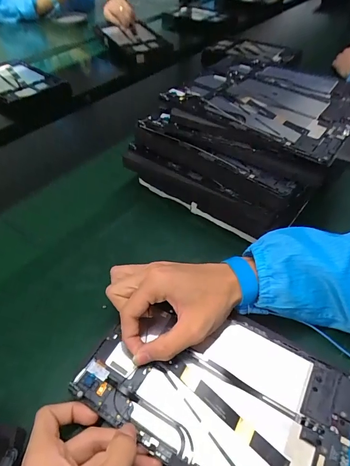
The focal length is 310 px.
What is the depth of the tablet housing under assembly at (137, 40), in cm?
96.2
